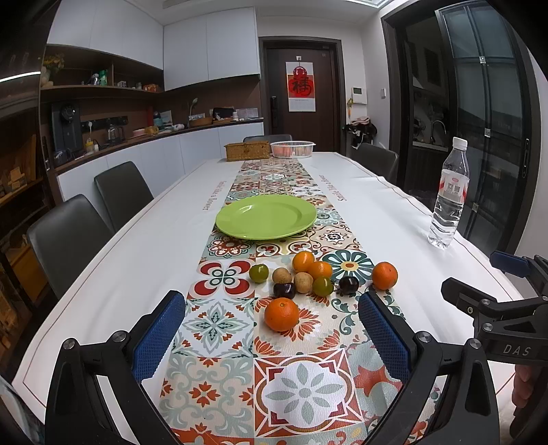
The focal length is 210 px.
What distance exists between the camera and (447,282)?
4.48 inches

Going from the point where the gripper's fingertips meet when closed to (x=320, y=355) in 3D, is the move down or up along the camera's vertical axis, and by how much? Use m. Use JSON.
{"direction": "down", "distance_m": 0.096}

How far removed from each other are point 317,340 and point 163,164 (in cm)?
180.6

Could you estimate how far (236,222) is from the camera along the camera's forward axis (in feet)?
1.491

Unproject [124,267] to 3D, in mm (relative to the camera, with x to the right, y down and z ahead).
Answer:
(-291, 70, 339)

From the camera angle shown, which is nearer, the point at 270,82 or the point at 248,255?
the point at 248,255

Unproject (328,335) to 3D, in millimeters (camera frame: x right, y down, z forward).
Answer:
(64, 118, 213)

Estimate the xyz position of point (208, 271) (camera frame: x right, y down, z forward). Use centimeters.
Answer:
(-10.2, 6.3, 32.7)

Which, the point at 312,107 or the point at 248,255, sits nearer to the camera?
the point at 248,255

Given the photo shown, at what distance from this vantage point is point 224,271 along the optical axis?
1.070 ft

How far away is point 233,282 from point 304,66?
268.6 cm

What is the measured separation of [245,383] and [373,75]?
2658 millimetres

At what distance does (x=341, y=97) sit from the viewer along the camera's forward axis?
1993mm

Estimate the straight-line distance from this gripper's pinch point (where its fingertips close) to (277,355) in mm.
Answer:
116

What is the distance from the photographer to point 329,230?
417 millimetres

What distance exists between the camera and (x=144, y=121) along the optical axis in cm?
178.7

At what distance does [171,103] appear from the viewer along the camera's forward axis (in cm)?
191.8

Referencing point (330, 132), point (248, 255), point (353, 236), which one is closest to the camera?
point (248, 255)

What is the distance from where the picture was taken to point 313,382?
0.543ft

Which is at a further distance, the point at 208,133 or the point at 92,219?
the point at 208,133

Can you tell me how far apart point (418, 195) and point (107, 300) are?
8.261ft

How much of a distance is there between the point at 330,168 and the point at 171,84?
193.4 centimetres

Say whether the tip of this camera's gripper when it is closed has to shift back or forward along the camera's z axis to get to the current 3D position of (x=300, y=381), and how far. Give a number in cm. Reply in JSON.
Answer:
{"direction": "forward", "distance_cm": 3.7}

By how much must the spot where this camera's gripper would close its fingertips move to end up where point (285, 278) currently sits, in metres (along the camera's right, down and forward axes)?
(0.019, 0.027, 0.146)

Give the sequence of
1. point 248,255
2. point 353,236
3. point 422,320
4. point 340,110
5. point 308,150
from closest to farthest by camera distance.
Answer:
point 422,320 → point 248,255 → point 353,236 → point 308,150 → point 340,110

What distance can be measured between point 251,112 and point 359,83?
4.434 ft

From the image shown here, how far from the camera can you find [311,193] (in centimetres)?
60.8
